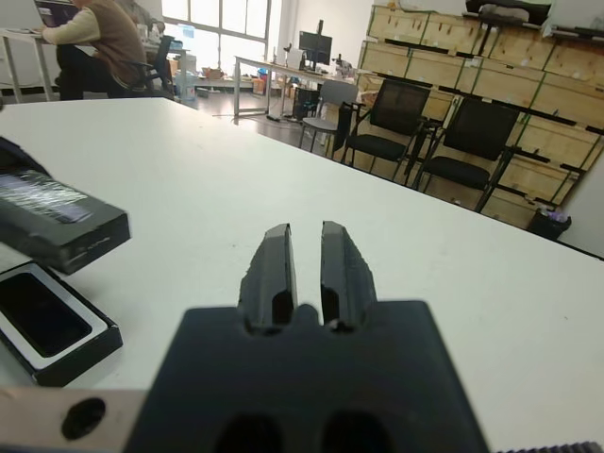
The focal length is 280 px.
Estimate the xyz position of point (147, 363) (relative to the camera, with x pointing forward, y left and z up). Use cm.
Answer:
(19.2, 11.3, -8.4)

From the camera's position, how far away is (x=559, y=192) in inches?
79.70

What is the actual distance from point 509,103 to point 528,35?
0.555m

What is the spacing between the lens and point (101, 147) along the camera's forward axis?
485mm

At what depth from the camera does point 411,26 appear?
2.462 meters

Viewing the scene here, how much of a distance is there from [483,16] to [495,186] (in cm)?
130.2

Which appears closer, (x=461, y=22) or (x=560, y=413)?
(x=560, y=413)

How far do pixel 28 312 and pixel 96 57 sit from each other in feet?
8.670

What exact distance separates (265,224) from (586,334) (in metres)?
0.387

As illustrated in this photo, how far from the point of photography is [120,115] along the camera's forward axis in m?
0.663

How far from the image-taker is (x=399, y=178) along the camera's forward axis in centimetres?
241.9

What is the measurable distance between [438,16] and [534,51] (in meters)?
0.817

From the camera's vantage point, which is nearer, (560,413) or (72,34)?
(560,413)

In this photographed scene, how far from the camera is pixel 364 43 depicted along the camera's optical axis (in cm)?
274.9

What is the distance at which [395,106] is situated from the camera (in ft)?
7.755

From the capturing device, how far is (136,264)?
267 mm

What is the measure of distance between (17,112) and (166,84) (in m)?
2.592

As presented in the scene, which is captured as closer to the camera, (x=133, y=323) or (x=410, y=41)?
(x=133, y=323)

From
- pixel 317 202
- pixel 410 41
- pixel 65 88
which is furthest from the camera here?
pixel 410 41

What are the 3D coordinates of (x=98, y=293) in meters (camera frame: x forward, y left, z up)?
(0.232, 0.178, -0.043)

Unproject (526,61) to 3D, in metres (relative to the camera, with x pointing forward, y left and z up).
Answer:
(2.090, -1.634, 1.376)

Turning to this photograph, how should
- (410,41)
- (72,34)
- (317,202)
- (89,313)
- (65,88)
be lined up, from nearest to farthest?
(89,313), (317,202), (72,34), (65,88), (410,41)

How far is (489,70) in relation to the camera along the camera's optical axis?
208.2 centimetres
